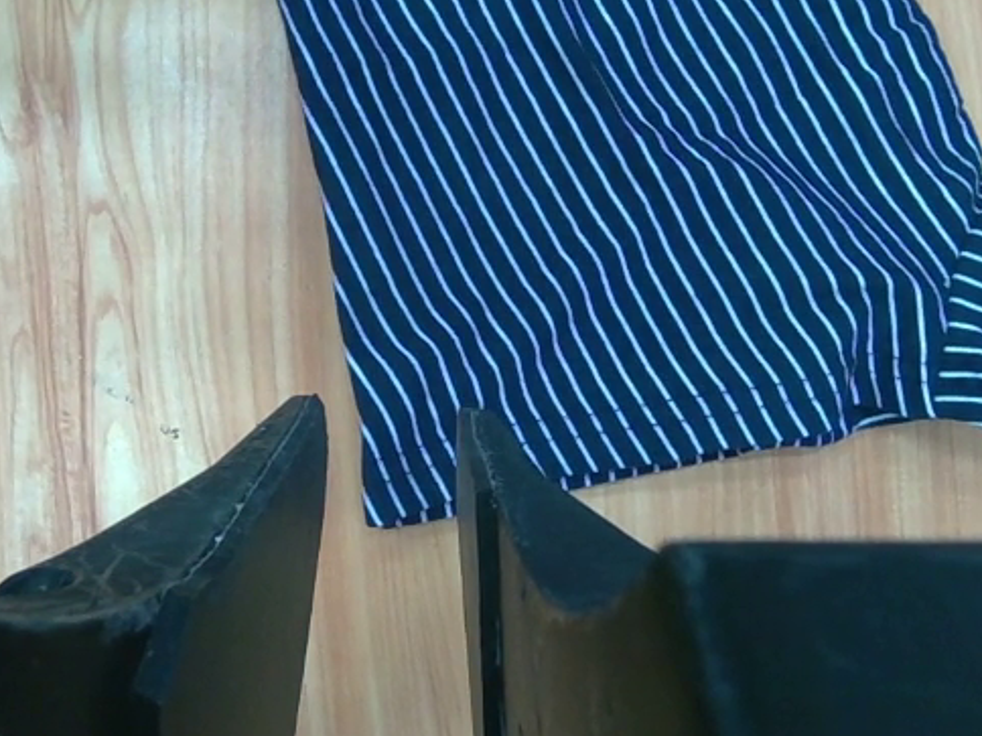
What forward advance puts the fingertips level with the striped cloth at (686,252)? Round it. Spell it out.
Eight centimetres.
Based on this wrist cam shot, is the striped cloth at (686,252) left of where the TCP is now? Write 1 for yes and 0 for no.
0
